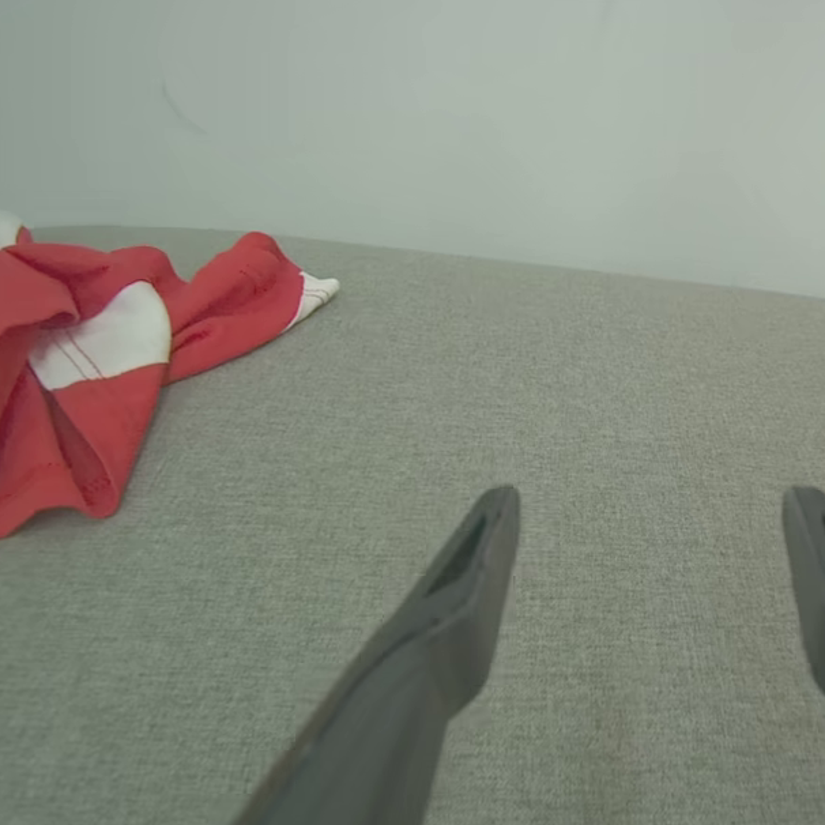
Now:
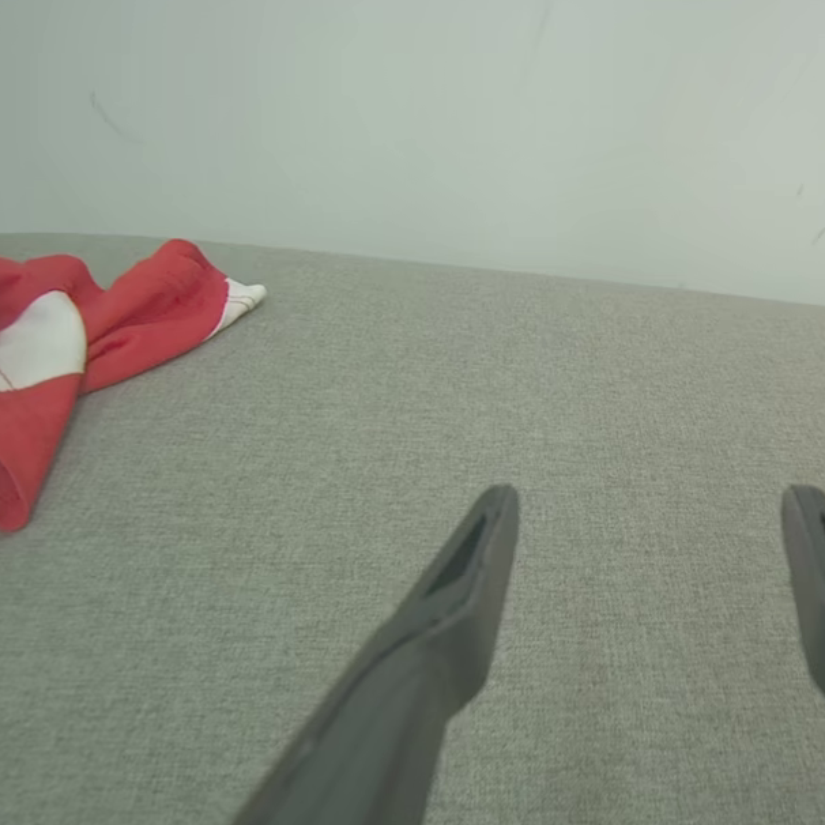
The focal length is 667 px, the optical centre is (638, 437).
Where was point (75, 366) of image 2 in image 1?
[160, 356]
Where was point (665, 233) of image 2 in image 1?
[720, 231]
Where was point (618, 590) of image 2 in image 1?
[695, 592]
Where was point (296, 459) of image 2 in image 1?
[373, 452]
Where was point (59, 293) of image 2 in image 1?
[143, 284]
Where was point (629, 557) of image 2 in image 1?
[705, 559]
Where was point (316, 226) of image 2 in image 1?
[376, 221]
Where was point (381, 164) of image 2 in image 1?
[442, 159]
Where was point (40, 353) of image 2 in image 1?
[126, 342]
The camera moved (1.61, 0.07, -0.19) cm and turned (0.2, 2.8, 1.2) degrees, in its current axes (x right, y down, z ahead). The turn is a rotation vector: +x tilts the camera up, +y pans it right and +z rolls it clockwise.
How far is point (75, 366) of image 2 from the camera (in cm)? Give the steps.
Match in image 1: (160, 356)
Lens distortion: too large to triangulate
Depth ≈ 24.5 cm
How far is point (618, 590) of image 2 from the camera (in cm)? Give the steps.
Match in image 1: (695, 592)
Lens distortion: small
With the camera's turn undone = (695, 592) rotated by (-0.2, -2.8, -1.2) degrees = (666, 593)
Disparity in x = 666 − 618 = 48 px
Pixels from centre = 666 − 638 = 28 px
Depth = (focal length × move right − pixels from centre × move ahead) / disparity = (667 × 1.61 − 28 × (-0.19)) / 48 = (1073.87 − (-5.32)) / 48 = 1079.19 / 48 = 22.5 cm
